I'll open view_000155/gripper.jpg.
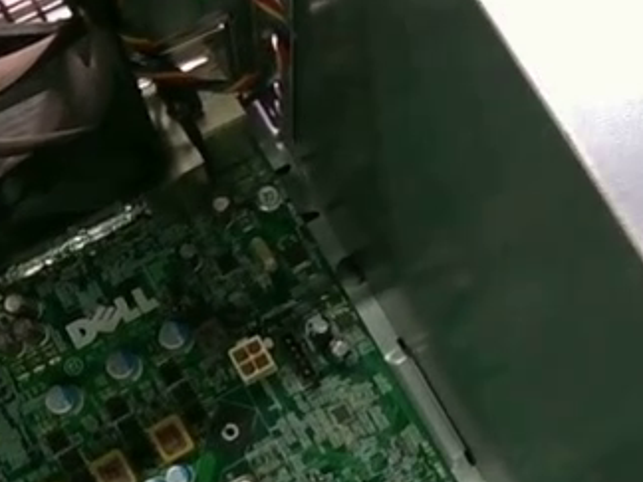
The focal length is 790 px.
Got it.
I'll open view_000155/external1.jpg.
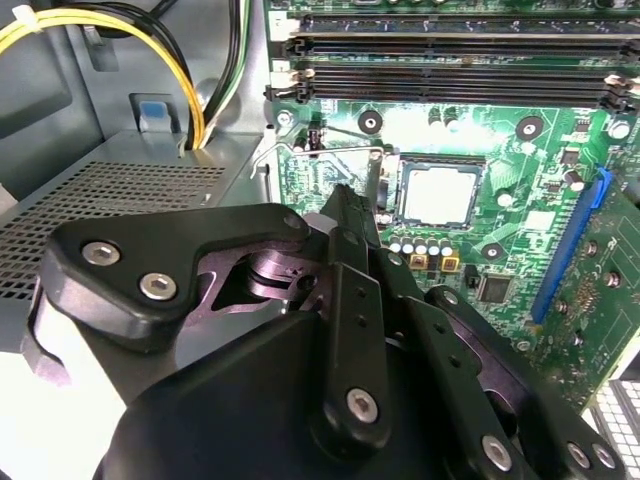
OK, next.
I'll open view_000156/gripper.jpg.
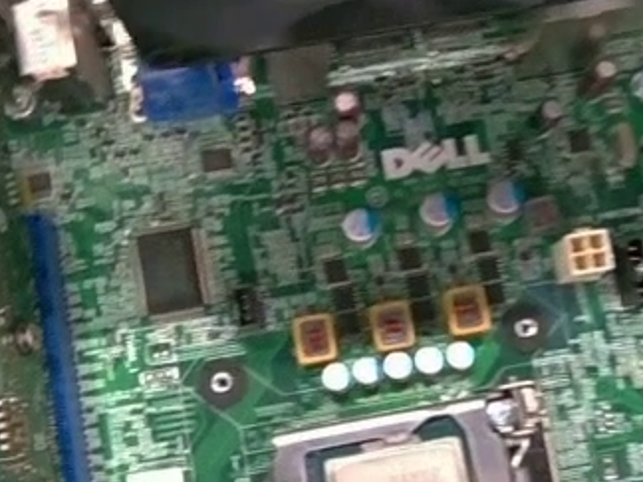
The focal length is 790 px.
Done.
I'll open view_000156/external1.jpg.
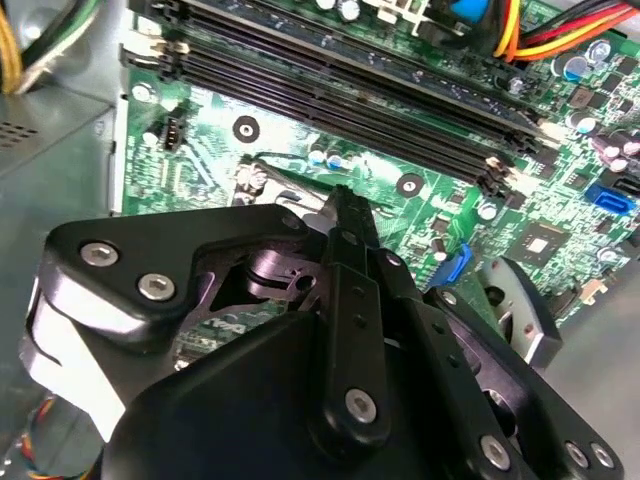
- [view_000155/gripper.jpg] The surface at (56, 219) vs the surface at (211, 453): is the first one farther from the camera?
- no
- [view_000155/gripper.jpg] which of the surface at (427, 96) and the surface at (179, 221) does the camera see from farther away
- the surface at (179, 221)
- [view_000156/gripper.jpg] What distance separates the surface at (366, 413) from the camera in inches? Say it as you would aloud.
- seven inches
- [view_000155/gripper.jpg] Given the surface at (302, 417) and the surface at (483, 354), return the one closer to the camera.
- the surface at (483, 354)
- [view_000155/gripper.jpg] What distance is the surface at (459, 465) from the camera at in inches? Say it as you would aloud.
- nine inches
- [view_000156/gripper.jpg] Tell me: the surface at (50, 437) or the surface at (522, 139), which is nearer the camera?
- the surface at (50, 437)
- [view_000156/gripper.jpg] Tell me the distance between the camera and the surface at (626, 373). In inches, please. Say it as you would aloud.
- seven inches
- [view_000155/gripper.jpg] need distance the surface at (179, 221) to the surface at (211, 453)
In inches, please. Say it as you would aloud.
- three inches
